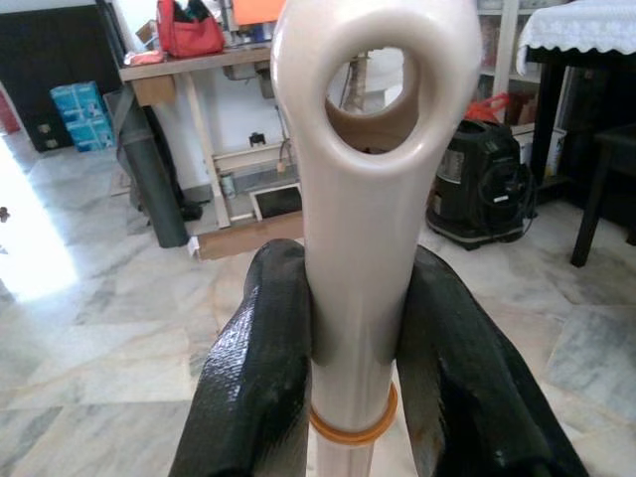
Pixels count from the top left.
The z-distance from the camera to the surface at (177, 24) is 52.1 in.
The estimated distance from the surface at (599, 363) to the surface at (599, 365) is 0.2 in.
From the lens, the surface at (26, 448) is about 37.4 in away.
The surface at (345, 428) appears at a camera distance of 4.1 in.
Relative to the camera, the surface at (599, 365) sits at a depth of 39.3 in.
